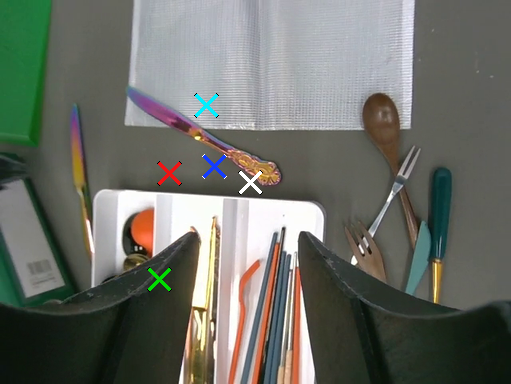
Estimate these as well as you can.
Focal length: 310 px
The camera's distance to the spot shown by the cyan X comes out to 361 millimeters.
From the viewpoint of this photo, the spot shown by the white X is 347 millimeters away.
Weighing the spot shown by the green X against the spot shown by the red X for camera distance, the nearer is the spot shown by the green X.
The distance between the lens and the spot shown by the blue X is 359 millimeters.
